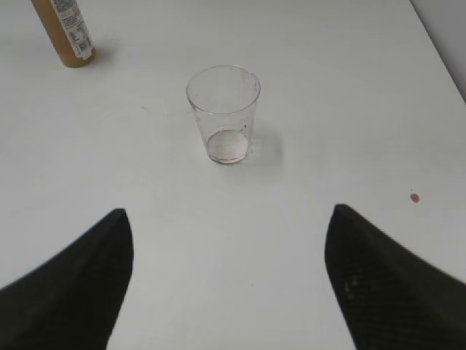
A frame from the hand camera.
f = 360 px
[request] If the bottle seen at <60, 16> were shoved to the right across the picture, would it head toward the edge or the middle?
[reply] the middle
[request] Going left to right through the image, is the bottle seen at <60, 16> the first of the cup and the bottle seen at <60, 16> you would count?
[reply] yes
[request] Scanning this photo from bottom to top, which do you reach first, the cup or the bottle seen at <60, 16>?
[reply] the cup
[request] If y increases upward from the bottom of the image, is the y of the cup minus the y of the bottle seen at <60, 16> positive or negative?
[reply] negative
